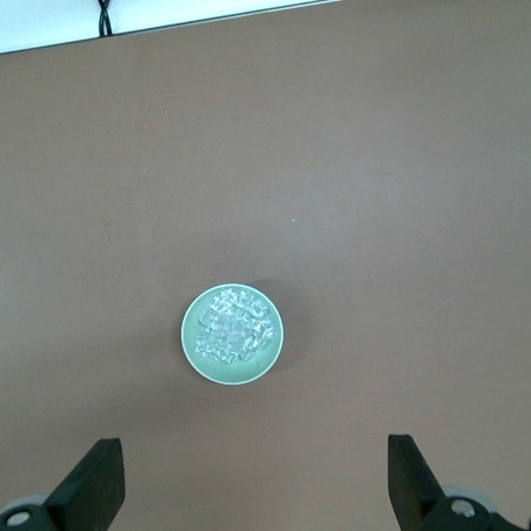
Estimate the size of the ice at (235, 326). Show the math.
Real size: about 10.9 cm
Edges: (207, 357), (261, 299)
Size in the image = sqrt((261 - 207)^2 + (357 - 299)^2) = 79 px
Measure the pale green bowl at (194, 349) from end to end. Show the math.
Real size: about 13.7 cm
Edges: (180, 334), (282, 334)
Size in the image = 282 - 180 = 102 px
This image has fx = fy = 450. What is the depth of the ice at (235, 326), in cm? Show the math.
Distance = focal length * real size / size in the image = 450 * 10.9 / 79 = 62.1 cm
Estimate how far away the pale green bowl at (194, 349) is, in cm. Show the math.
Distance = focal length * real size / size in the image = 450 * 13.7 / 102 = 60.4 cm
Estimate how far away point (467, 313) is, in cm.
65.9
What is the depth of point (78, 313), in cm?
63.4
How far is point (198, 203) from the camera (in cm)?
63.4
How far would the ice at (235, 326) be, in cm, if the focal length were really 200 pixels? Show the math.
Distance = focal length * real size / size in the image = 200 * 10.9 / 79 = 27.6 cm
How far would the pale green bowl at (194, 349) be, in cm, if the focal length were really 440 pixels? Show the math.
Distance = focal length * real size / size in the image = 440 * 13.7 / 102 = 59.1 cm
